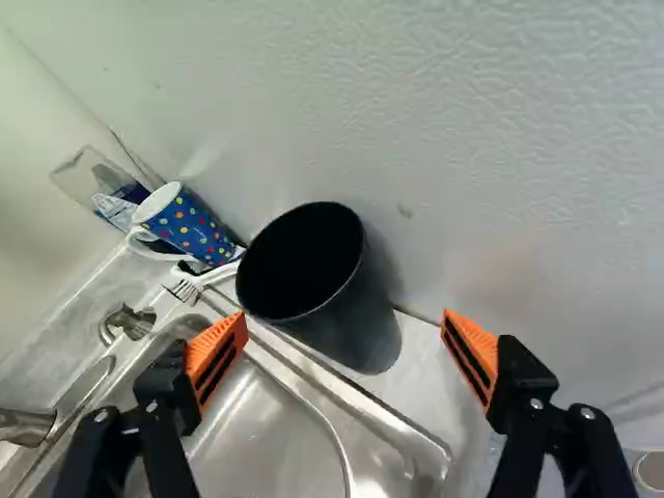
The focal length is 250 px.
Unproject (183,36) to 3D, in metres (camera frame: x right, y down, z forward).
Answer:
(-0.090, -0.125, 0.134)

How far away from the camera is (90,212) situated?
1.395ft

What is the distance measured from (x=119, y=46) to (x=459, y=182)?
266mm

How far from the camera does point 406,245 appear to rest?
17.5cm

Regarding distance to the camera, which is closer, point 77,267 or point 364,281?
point 364,281

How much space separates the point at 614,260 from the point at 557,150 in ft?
0.188

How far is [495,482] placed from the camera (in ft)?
0.255

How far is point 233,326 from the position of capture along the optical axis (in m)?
0.163

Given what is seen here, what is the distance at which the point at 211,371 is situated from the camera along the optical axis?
0.133m

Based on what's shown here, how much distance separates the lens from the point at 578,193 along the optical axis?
0.086 metres

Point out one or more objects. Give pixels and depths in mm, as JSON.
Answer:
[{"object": "black cup", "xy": [357, 327], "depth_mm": 156}]

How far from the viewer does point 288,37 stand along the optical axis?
0.331 feet

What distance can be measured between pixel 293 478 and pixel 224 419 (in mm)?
182

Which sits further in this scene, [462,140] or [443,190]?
[443,190]

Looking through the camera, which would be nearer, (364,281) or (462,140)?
(462,140)

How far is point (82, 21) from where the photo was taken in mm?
178

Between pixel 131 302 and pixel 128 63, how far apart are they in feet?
1.471

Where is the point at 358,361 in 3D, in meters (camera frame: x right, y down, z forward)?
(0.014, 0.086, 0.205)
